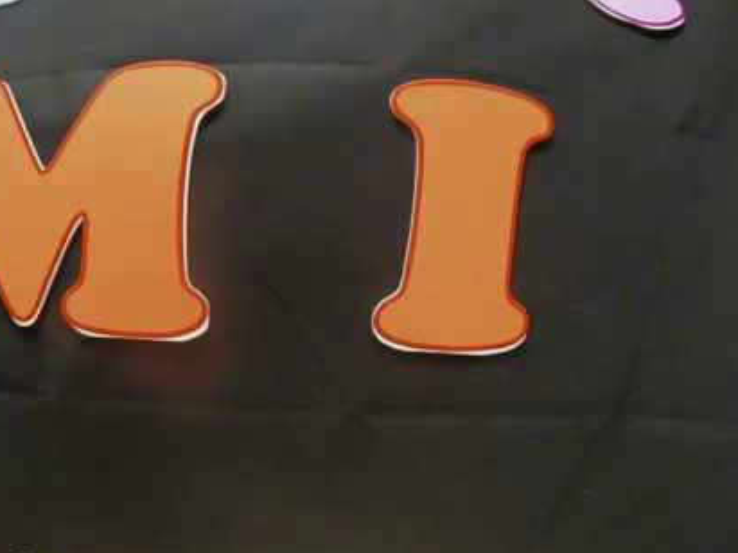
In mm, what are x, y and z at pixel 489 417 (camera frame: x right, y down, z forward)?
(125, 159, 560)

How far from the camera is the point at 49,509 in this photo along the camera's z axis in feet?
1.721

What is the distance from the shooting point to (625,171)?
1.864 ft

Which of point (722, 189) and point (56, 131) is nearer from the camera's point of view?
point (56, 131)

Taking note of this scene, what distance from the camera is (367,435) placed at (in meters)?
0.550

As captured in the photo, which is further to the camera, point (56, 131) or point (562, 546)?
point (562, 546)

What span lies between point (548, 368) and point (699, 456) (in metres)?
0.251

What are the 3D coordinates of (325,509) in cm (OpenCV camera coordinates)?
(-4.3, 27.5, 55.4)

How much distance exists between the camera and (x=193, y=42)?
0.519 metres

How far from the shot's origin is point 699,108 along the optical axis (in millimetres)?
585

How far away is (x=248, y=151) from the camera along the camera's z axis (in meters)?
0.519

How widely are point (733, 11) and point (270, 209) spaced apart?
0.705m

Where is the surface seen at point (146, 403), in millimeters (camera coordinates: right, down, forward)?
(-221, 137, 525)

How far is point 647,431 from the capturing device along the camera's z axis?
1.889ft

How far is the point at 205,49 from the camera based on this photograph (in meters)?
0.519

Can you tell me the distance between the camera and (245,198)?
1.705 feet

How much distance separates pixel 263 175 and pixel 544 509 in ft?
1.637

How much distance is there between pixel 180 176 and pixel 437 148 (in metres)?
0.241

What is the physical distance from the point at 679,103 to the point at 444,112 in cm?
29.8

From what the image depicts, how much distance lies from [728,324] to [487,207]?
334 millimetres
